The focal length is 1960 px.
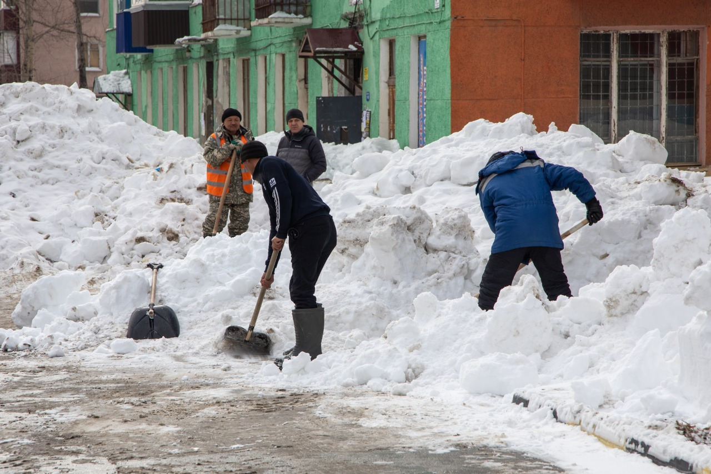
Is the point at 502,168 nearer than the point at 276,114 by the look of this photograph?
Yes

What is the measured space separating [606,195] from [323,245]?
19.8 feet

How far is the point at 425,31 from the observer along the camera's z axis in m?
30.5

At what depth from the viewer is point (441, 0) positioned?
95.2 ft

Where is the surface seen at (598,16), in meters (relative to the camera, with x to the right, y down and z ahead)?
(3.59, -3.25, 28.97)

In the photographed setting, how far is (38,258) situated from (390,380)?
39.9 feet

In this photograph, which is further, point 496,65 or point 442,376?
point 496,65

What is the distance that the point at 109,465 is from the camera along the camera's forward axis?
853 cm

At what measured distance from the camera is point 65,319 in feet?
50.8

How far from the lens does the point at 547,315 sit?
11359 millimetres

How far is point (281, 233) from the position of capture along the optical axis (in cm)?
1276

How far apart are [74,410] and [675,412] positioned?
138 inches

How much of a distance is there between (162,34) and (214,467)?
4949 centimetres

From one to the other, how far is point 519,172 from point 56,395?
150 inches

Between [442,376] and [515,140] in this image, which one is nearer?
[442,376]

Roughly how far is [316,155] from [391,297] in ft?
12.7

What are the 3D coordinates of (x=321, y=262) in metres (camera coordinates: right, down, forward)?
(-0.23, 0.17, 13.30)

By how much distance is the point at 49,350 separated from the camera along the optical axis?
47.3 feet

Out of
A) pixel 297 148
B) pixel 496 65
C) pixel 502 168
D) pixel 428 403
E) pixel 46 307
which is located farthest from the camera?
pixel 496 65

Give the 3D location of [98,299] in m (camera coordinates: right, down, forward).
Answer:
(-2.12, 0.52, 16.17)

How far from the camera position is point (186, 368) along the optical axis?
43.0 ft

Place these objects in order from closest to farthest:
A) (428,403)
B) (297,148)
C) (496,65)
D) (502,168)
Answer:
(428,403), (502,168), (297,148), (496,65)

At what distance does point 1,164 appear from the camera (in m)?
29.2
